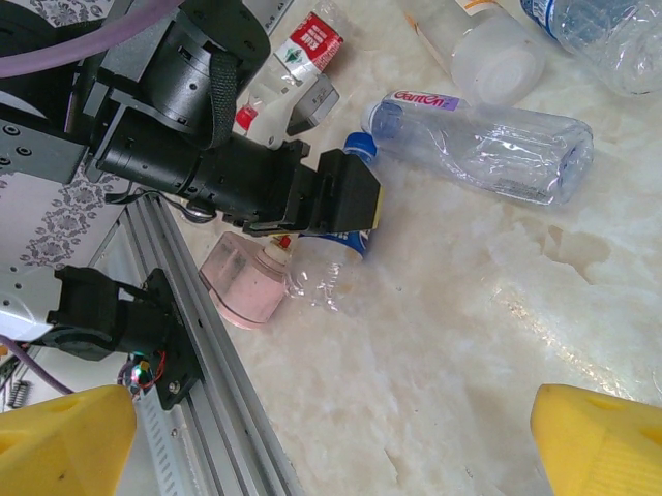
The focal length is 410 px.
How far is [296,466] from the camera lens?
0.34m

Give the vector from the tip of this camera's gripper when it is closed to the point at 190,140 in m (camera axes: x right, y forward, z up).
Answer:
(-0.075, 0.122, 0.095)

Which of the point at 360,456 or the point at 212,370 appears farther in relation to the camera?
the point at 212,370

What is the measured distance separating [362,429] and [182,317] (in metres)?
0.30

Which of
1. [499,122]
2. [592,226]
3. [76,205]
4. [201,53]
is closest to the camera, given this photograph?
[201,53]

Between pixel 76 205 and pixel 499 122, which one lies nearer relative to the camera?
pixel 499 122

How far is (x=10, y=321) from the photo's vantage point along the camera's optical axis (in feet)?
1.21

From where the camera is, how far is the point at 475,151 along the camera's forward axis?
0.28 meters

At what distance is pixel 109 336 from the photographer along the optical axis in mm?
428

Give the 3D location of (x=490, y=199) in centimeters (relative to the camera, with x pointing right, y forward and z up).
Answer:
(12.0, 30.5, 3.9)

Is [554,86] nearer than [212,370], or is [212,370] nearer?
[554,86]

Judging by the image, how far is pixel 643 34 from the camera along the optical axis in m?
0.22

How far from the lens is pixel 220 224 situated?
521mm

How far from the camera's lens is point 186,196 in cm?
24.4

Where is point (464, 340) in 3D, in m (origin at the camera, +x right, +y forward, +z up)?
(0.094, 0.286, -0.062)

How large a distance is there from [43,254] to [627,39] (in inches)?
32.87

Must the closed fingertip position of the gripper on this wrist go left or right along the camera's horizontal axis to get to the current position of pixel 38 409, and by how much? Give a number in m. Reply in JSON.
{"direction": "left", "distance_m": 0.056}

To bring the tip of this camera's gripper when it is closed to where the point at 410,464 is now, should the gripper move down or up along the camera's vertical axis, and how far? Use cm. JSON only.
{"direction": "down", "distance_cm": 11.4}

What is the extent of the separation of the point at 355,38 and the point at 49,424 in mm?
485

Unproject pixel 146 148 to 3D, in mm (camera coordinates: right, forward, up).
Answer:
(-96, 211, 54)

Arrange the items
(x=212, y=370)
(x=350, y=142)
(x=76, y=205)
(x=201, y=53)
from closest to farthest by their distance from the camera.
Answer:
(x=201, y=53), (x=350, y=142), (x=212, y=370), (x=76, y=205)

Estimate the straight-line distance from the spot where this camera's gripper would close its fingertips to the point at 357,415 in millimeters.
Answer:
248

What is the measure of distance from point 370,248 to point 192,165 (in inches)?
7.08

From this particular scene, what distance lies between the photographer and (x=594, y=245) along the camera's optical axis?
0.830 ft

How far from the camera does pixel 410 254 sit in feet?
1.10

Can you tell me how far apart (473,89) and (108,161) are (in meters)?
0.25

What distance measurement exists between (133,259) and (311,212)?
48.1 centimetres
